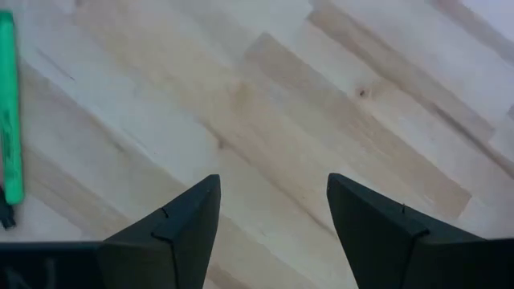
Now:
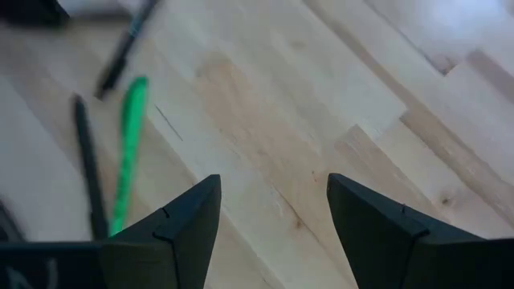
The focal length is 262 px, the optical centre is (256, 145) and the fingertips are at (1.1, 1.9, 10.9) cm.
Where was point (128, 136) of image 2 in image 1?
[1, 84]
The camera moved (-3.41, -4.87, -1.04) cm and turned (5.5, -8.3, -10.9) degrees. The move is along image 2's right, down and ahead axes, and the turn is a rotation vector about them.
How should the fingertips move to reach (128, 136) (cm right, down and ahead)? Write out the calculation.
Match in image 1: (1, 84)
Lens distortion: small
Corrected for the turn = (1, 84) rotated by (-5.5, 8.3, 10.9) degrees = (82, 78)
Disparity in y = 78 - 136 = -58 px
Pixels from centre = 78 - 145 = -67 px
Depth = (focal length * move down - pixels from centre * move ahead) / disparity = (262 * (-4.87) - (-67) * (-1.04)) / (-58) = (-1275.94 - 69.68) / (-58) = -1345.62 / (-58) = 23.2 cm
Right of the camera ≈ -11.5 cm
Down from the camera ≈ -0.7 cm
Offset = (right, down, depth) - fingertips = (-11.5, -0.7, 23.2) - (1.1, 1.9, 10.9) = (-12.6, -2.6, 12.3) cm
If I closed now, would that point be between the fingertips? no
